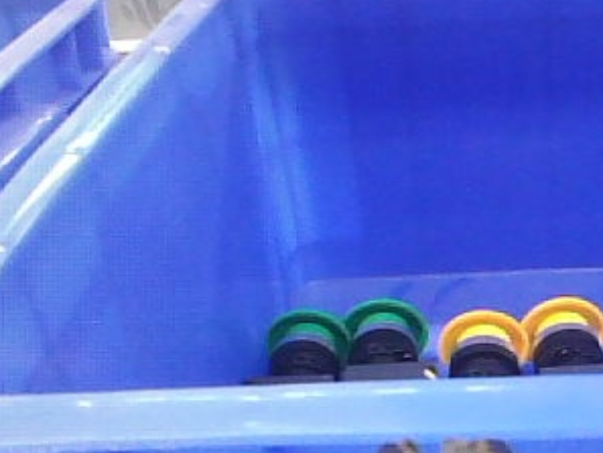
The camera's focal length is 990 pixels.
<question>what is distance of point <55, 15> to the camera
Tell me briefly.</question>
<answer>Along the camera's viewing axis, point <55, 15> is 425 mm out.</answer>
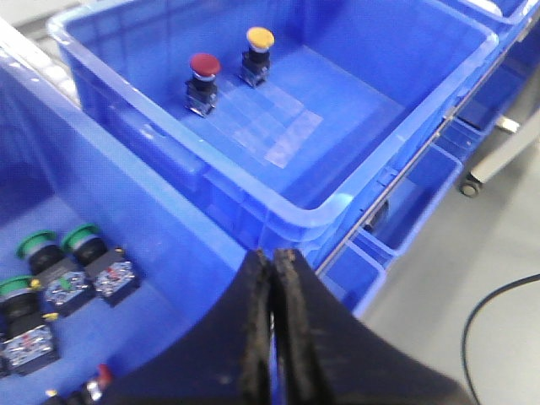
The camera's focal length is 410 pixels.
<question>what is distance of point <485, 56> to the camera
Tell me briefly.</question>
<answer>Along the camera's viewing axis, point <485, 56> is 477 mm out.</answer>
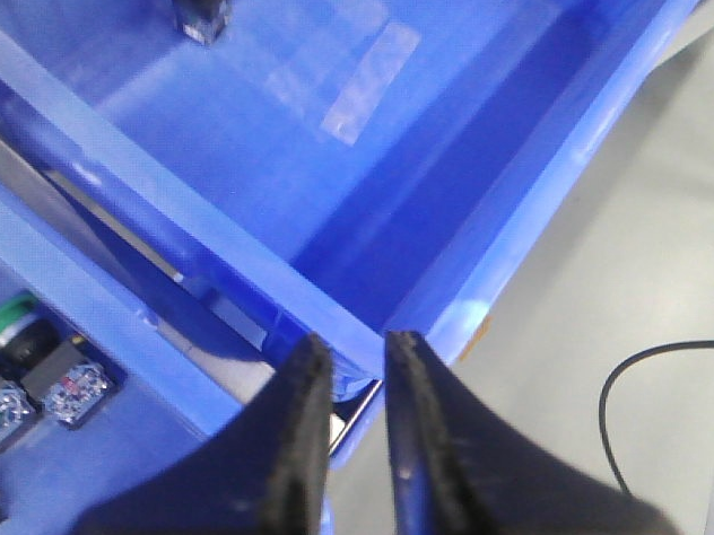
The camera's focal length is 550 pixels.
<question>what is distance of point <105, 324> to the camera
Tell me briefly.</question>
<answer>Along the camera's viewing axis, point <105, 324> is 202 mm out.</answer>
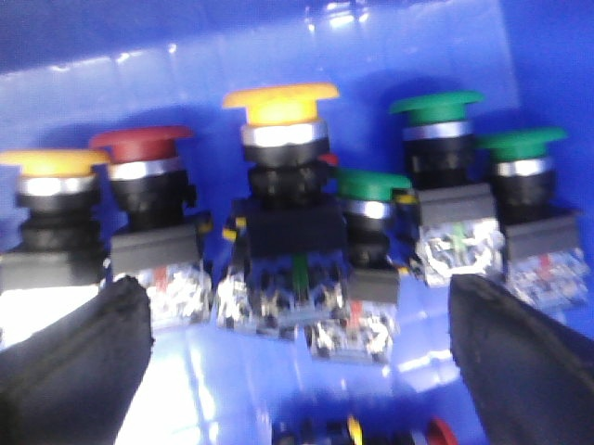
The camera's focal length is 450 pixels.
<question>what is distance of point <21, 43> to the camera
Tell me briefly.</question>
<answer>Along the camera's viewing axis, point <21, 43> is 194 mm out.</answer>
